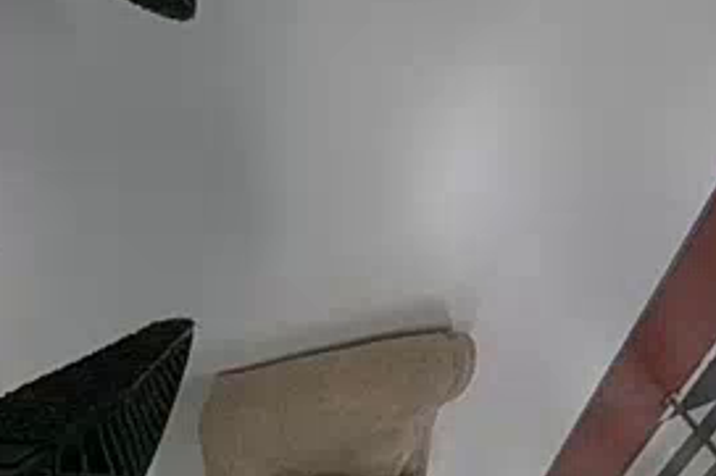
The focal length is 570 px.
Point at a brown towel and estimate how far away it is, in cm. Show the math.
Location: (317, 419)
Opposite edges: (206, 408), (438, 408)
Size in pixels = 438 - 206 = 232 px
True size ≈ 15.8 cm
Distance from the camera = focal length × true size / size in pixels = 570 × 15.8 / 232 = 38.8 cm
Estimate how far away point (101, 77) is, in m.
0.213
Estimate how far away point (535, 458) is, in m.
0.645
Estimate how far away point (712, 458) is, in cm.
463.5
